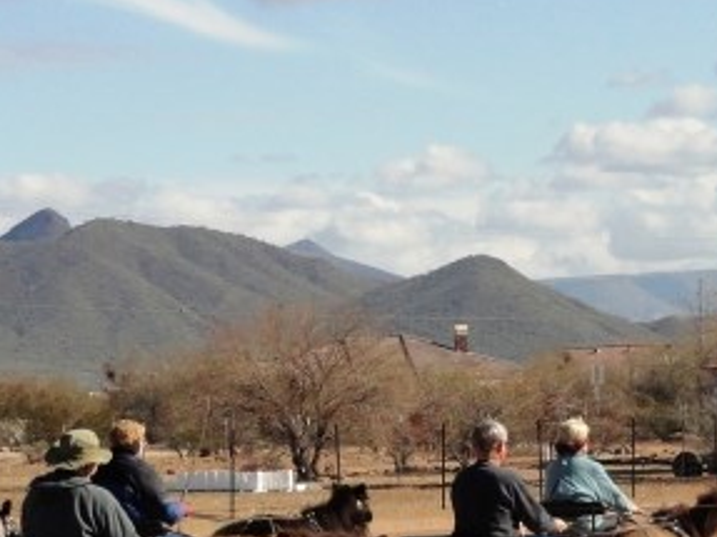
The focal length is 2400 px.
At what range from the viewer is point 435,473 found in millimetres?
59126

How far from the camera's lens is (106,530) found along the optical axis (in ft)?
44.3

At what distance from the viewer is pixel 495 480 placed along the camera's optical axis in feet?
51.5

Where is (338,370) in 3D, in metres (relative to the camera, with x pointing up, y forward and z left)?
(-2.68, 62.54, 0.52)

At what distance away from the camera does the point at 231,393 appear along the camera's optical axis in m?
64.1

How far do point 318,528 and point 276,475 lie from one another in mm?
36164

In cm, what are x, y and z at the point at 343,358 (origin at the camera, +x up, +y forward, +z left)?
(-239, 6350, 40)

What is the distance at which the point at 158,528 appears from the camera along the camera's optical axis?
50.5 feet

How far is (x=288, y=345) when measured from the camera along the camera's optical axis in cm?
6398

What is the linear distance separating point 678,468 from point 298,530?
3775 cm

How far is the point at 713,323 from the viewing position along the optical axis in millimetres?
73911

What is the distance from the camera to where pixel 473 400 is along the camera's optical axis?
7458cm

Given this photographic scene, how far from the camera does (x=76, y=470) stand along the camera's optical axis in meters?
13.9

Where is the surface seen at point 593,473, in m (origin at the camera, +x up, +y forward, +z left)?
(-1.49, 17.37, -1.71)
